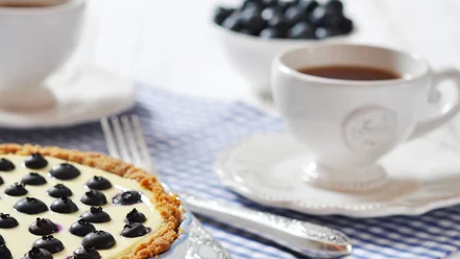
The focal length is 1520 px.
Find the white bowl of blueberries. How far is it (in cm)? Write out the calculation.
Location: (275, 31)
Edges: (223, 44), (344, 15)
Size in the image = √((344 - 223)² + (44 - 15)²) = 124 px
Real size ≈ 8.9 cm
Distance = focal length · real size / size in the image = 1520 · 8.9 / 124 = 109.1 cm
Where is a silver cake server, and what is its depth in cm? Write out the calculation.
Location: (276, 229)
Edges: (178, 193), (352, 250)
Size in the image = √((352 - 178)² + (250 - 193)²) = 183 px
Real size ≈ 10.3 cm
Distance = focal length · real size / size in the image = 1520 · 10.3 / 183 = 85.6 cm
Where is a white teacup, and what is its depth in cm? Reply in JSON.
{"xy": [10, 39], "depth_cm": 102.0}
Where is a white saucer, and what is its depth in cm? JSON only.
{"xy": [65, 86], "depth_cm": 108.5}
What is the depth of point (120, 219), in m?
0.799
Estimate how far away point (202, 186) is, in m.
0.943
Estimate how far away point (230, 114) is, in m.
1.059
